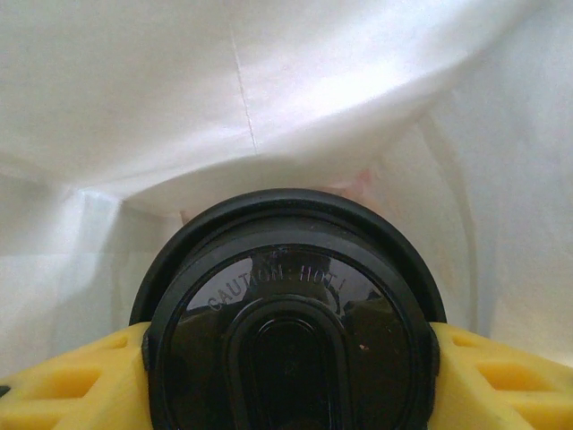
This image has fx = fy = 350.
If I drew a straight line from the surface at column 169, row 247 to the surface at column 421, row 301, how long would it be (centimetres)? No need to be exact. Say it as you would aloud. seven centimetres
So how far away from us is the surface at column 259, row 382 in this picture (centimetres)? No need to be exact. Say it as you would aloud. eight centimetres
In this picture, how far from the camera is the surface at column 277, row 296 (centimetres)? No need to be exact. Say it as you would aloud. eight centimetres
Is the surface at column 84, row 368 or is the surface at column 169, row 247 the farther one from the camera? the surface at column 169, row 247
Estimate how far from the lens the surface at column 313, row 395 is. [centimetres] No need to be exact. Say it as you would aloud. eight centimetres
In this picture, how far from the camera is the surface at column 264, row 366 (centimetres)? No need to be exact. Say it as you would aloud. eight centimetres
